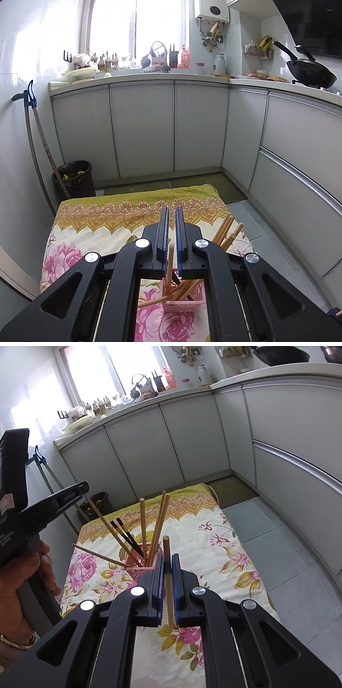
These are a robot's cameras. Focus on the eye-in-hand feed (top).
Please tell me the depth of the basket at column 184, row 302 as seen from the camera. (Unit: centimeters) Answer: 19.1
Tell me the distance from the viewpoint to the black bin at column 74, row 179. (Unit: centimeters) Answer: 73.3
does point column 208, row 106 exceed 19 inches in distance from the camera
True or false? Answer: true
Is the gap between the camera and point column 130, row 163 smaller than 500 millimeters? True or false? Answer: false
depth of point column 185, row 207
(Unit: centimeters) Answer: 53.4
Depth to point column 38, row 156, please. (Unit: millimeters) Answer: 629
